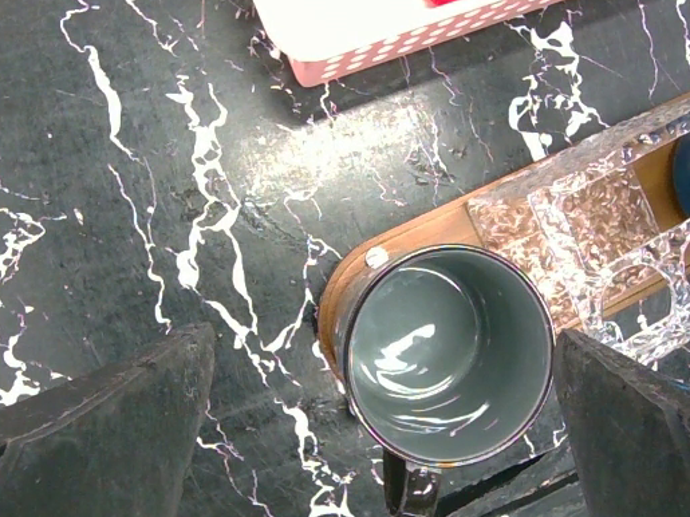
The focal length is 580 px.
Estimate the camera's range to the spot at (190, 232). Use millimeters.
approximately 329 mm
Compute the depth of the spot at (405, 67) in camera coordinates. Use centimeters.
approximately 34.0 cm
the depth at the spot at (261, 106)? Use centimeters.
approximately 33.2 cm
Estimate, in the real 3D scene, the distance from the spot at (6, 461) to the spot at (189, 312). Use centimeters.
approximately 26.1 cm
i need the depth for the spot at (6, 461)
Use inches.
approximately 2.9 in
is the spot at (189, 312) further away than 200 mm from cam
yep
